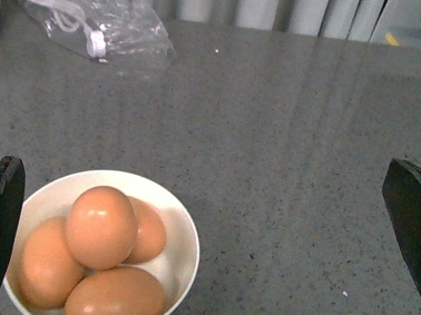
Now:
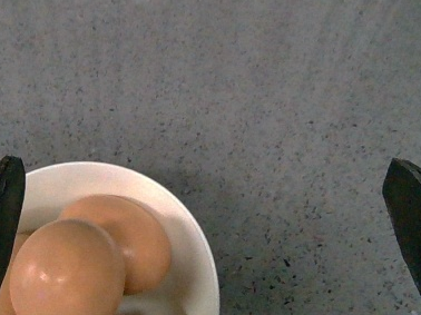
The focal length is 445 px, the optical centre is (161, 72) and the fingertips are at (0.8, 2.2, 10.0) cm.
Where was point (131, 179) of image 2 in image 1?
[139, 184]
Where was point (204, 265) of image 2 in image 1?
[190, 243]
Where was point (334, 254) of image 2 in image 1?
[287, 252]
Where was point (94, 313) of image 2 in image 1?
[118, 244]
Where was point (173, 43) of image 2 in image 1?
[170, 108]
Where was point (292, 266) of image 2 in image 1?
[255, 259]
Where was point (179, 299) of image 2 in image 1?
[171, 268]
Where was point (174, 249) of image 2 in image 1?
[169, 232]
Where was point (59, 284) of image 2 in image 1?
[100, 217]
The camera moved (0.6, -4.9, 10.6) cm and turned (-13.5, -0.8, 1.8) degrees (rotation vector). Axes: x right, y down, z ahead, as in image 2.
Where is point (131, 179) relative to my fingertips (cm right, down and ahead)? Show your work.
Same point in image 1: (139, 184)
Lens distortion: small
Without the rotation = (139, 184) rotated by (13.5, 0.8, -1.8) degrees = (148, 77)
Parallax in y = 77 − 179 = -102 px
Pixels from centre = 77 − 72 = 5 px
Depth = (focal length × move down − pixels from centre × move ahead) ÷ parallax = (445 × (-4.9) − 5 × 10.6) ÷ (-102) = (-2180.5 − 53) ÷ (-102) = -2233.5 ÷ (-102) = 21.9 cm
Right of the camera = (x − centre x) × depth ÷ focal length = (131 − 161) × 21.9 ÷ 445 = -1.5 cm
Down from the camera = (y − centre y) × depth ÷ focal length = (179 − 72) × 21.9 ÷ 445 = 5.3 cm
Offset = (right, down, depth) − fingertips = (-1.5, 5.3, 21.9) − (0.8, 2.2, 10.0) = (-2.3, 3.1, 11.9) cm
If I closed now, would that point be between the fingertips? no
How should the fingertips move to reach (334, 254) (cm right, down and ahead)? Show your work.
Same point in image 1: (287, 252)
Lens distortion: small
Without the rotation = (287, 252) rotated by (13.5, 0.8, -1.8) degrees = (289, 135)
Parallax in y = 135 − 254 = -119 px
Pixels from centre = 135 − 72 = 63 px
Depth = (focal length × move down − pixels from centre × move ahead) ÷ parallax = (445 × (-4.9) − 63 × 10.6) ÷ (-119) = (-2180.5 − 667.8) ÷ (-119) = -2848.3 ÷ (-119) = 23.9 cm
Right of the camera ≈ 9.4 cm
Down from the camera ≈ 9.9 cm
Offset = (right, down, depth) − fingertips = (9.4, 9.9, 23.9) − (0.8, 2.2, 10.0) = (8.6, 7.7, 13.9) cm
If I closed now, would that point be between the fingertips? no
